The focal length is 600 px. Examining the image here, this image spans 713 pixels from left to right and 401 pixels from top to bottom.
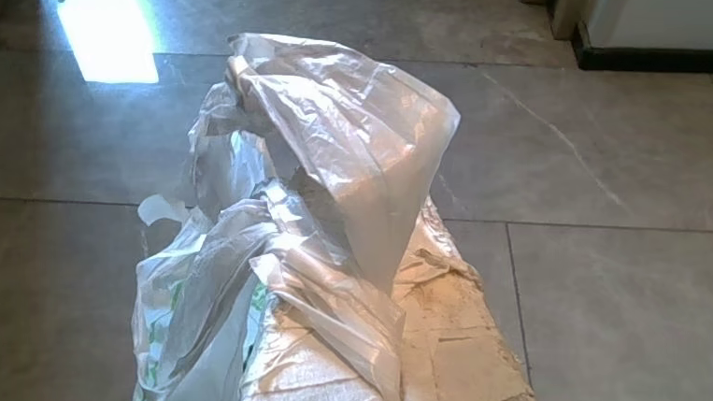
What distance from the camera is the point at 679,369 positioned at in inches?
30.99

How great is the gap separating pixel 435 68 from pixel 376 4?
236mm

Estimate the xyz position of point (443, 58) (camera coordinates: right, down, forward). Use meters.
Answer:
(0.160, -0.270, 1.164)

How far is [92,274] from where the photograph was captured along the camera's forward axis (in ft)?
2.732

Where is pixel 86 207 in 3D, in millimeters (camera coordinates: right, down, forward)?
(-421, 11, 905)

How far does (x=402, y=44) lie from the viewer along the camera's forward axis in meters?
1.186

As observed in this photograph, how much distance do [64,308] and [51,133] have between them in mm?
362

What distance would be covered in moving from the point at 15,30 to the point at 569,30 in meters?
1.113

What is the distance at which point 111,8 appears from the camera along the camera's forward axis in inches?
48.84

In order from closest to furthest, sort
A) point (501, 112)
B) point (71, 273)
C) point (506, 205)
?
point (71, 273) < point (506, 205) < point (501, 112)

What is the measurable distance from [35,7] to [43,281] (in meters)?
0.721

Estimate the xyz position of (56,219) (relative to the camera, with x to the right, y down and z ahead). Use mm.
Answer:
(-462, 28, 890)

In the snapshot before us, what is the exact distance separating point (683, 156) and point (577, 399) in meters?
0.489

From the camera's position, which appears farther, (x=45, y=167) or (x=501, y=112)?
(x=501, y=112)

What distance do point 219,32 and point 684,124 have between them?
870 mm

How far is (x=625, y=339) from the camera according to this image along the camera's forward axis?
80.9 cm

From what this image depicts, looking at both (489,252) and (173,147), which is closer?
(489,252)

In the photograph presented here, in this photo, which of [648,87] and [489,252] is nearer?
[489,252]

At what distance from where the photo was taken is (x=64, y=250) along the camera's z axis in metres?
0.856

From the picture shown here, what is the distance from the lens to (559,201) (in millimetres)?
951

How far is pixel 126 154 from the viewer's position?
0.980m

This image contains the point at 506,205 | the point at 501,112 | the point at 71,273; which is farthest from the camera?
the point at 501,112

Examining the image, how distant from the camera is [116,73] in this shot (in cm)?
110.8
